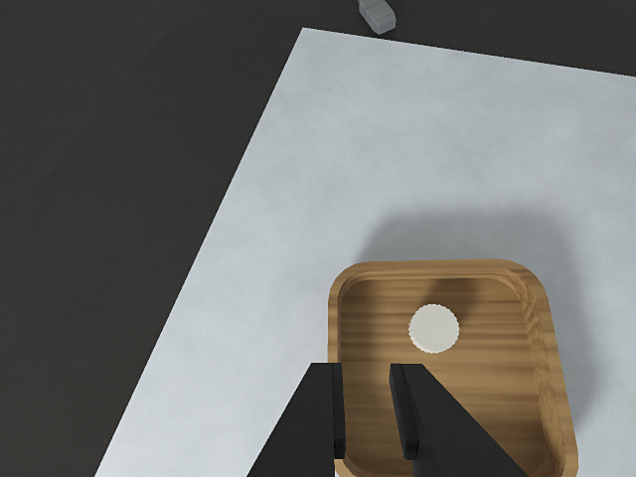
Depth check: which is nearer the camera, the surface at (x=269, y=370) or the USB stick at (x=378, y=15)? surface at (x=269, y=370)
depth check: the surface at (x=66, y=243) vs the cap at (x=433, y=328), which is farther surface at (x=66, y=243)
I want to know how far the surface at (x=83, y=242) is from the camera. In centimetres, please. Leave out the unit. 27.4
